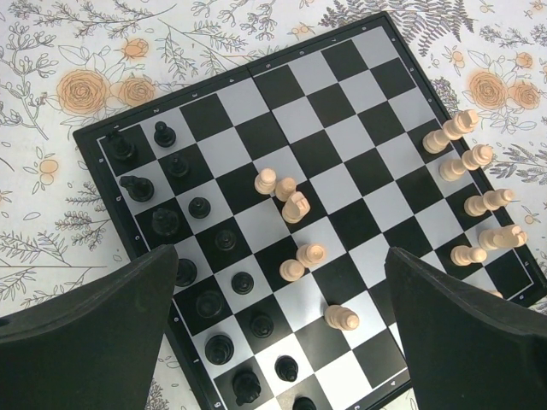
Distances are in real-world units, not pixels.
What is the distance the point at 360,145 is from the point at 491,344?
23.8 cm

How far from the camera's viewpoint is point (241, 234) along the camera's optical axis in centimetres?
27.0

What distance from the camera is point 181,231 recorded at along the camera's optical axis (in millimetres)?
266

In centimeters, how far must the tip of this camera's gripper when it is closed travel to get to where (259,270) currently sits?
12.1

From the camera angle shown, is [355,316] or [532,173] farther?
[532,173]

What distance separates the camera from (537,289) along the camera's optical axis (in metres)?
0.288

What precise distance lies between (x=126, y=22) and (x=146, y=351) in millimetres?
292

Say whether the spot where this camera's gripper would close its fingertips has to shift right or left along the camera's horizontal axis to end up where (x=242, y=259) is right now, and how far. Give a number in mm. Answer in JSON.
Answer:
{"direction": "left", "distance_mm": 26}

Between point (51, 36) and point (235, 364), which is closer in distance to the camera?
point (235, 364)

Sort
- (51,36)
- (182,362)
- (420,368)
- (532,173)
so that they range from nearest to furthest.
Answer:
(420,368) < (182,362) < (51,36) < (532,173)

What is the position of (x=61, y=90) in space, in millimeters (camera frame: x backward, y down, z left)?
(-295, -90, 167)

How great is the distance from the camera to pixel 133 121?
281mm

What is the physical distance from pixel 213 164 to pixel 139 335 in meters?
0.180

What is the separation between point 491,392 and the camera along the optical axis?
2.83 inches

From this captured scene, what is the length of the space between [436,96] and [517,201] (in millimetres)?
120

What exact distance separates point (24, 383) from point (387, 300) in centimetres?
24.8

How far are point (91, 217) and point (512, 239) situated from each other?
311 millimetres

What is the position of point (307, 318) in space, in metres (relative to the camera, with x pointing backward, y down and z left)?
(-0.263, 0.082, -0.025)

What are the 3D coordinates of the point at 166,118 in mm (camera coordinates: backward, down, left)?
(-283, -66, 81)

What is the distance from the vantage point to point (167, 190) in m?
0.271

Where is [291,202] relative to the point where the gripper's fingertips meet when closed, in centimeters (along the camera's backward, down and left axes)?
(-9.6, -2.2, -0.8)

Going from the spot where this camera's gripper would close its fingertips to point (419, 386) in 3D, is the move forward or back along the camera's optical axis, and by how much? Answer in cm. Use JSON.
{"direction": "back", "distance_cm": 3.8}

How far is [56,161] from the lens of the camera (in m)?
0.284

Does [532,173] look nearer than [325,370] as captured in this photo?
No

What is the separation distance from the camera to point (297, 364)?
252 millimetres

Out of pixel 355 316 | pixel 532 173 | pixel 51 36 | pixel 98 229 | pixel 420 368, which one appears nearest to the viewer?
pixel 420 368

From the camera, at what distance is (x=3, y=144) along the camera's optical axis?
0.925 ft
